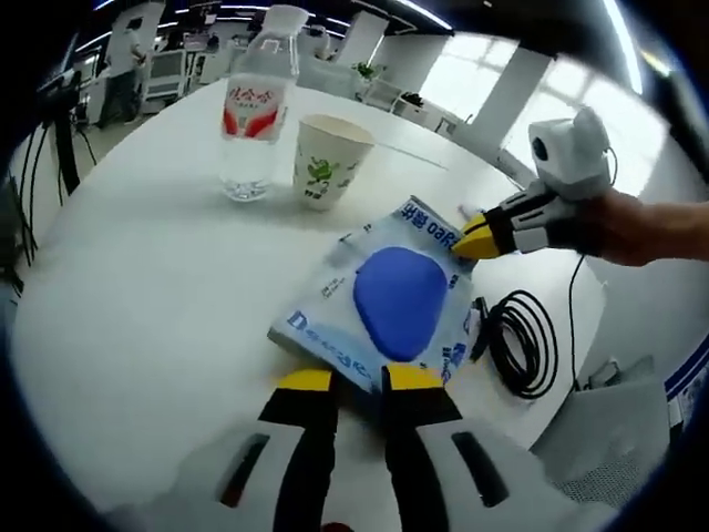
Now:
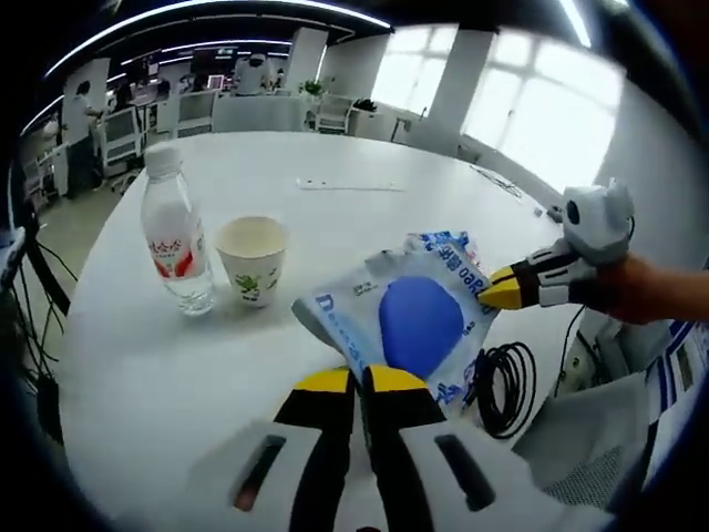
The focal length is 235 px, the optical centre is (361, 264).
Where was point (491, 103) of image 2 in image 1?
hidden
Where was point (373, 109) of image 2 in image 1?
[420, 104]
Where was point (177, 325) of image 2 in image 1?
[213, 205]
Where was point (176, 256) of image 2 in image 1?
[258, 110]
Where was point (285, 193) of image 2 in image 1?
hidden
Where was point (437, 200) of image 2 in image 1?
[480, 188]
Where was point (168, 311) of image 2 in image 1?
[205, 192]
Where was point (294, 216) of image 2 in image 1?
hidden
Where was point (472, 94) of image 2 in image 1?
[519, 112]
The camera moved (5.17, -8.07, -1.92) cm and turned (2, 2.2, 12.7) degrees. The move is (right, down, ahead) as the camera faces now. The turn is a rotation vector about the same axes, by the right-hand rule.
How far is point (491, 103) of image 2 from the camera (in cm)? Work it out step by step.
Match in image 1: hidden, so can't triangulate
Depth by eye ≈ 199.9 cm
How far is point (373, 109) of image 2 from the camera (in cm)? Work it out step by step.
Match in image 1: (420, 104)
Lens distortion: too large to triangulate
Depth by eye ≈ 291.4 cm
